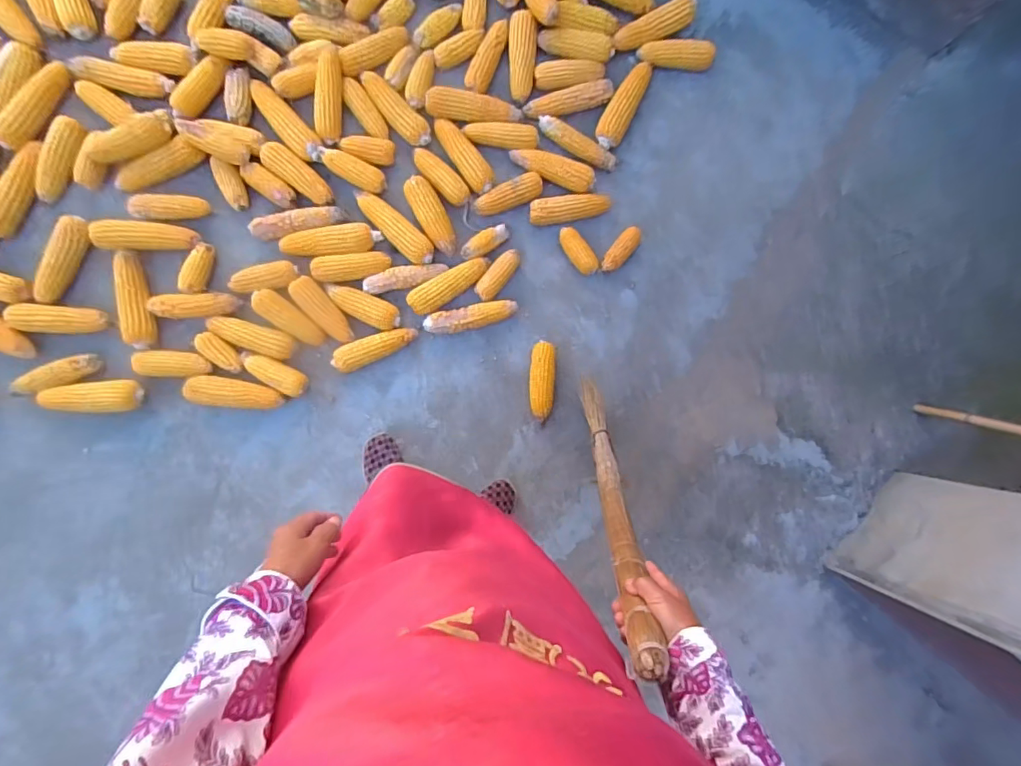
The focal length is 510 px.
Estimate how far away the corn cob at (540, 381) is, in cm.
115.6
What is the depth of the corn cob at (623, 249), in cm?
118.0
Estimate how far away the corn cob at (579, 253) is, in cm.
116.7
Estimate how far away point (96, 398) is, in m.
1.042
